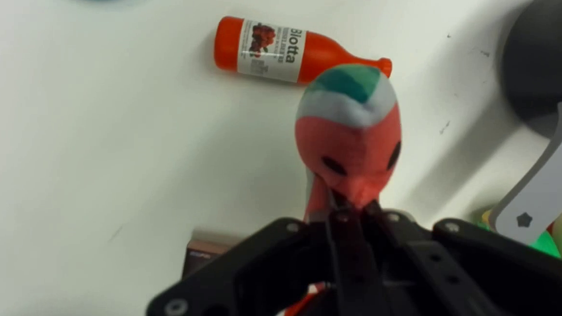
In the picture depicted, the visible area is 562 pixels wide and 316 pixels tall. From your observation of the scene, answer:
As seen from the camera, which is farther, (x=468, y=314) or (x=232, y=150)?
(x=232, y=150)

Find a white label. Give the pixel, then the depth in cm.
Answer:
[271, 51], 21.2 cm

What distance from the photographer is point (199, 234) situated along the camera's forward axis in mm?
249

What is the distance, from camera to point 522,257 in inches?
4.09

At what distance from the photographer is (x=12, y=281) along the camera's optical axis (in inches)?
9.67

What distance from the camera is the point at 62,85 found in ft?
0.779

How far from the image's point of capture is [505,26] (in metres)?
0.248

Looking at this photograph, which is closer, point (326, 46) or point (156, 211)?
point (326, 46)

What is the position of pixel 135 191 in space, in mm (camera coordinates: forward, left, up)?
(245, 100, -23)

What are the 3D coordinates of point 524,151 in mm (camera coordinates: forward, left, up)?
(255, -174, 4)

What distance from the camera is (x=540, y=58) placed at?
213 millimetres

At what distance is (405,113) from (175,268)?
195 mm

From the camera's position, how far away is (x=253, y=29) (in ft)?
0.695

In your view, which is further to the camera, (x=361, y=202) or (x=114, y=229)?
(x=114, y=229)

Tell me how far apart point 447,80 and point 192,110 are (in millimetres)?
178

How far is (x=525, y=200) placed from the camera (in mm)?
187

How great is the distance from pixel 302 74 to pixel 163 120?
3.93 inches

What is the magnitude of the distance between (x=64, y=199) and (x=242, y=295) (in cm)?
20.2
